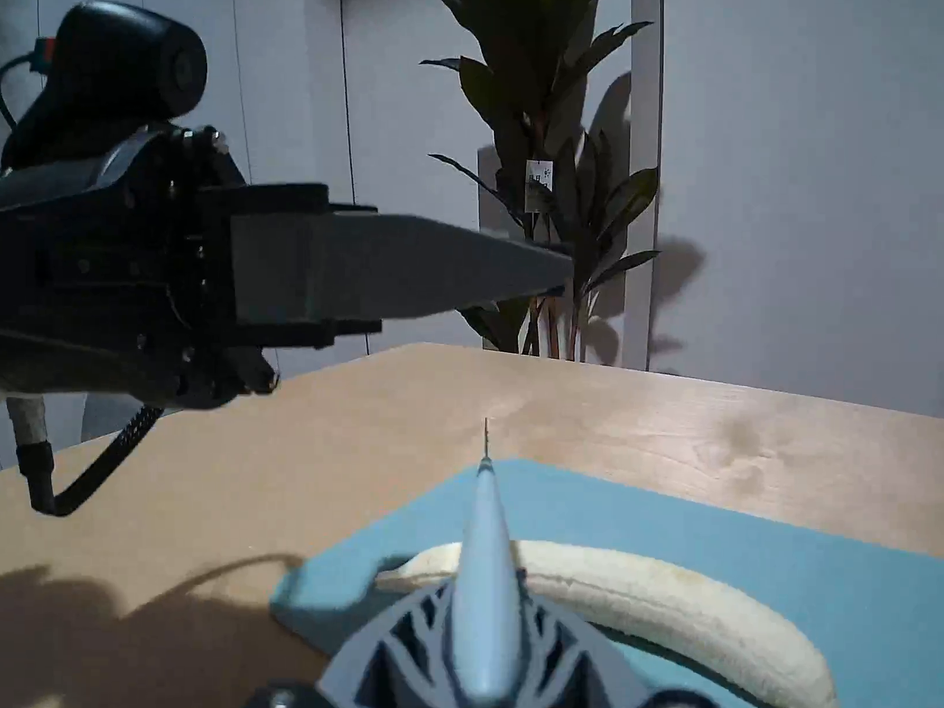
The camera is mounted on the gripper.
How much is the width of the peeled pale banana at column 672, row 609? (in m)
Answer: Looks like 0.029m.
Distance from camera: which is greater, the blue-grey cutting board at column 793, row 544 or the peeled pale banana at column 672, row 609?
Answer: Farther: the blue-grey cutting board
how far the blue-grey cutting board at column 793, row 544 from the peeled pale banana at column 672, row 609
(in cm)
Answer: They're about 11.0cm apart.
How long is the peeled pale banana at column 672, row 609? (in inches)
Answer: Somewhere around 4.7in.
